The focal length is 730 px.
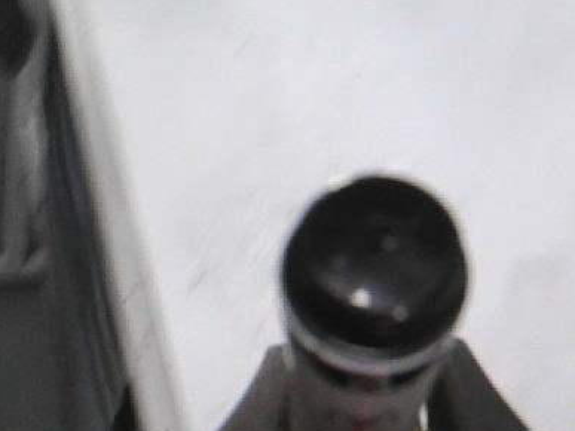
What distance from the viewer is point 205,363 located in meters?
0.35

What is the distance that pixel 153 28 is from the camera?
475 mm

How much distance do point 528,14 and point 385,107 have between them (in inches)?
3.13

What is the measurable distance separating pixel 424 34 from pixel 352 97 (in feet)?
0.15

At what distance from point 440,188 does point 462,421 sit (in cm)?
24.5

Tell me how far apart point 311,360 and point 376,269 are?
0.050ft

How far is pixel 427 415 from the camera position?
0.292 feet

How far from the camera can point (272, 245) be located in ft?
1.19

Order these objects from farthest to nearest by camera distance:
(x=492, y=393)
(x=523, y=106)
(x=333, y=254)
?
(x=523, y=106) > (x=492, y=393) > (x=333, y=254)

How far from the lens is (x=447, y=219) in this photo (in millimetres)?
71

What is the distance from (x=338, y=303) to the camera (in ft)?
0.23

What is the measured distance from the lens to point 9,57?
0.807 ft

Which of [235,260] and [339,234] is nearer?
[339,234]

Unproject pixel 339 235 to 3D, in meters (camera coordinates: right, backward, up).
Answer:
(0.005, -0.071, -0.002)

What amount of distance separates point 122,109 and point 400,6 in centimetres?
18.8

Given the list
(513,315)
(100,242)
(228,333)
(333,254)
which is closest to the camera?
(333,254)

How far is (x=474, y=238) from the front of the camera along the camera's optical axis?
0.997 feet

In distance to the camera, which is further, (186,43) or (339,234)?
(186,43)

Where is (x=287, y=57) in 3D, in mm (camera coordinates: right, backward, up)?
(0, -403, 88)

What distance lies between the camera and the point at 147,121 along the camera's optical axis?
44.5 cm

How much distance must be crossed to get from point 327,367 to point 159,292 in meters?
0.32

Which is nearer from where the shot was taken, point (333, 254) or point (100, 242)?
point (333, 254)

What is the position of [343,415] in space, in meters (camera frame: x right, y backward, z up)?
(0.007, -0.086, -0.023)
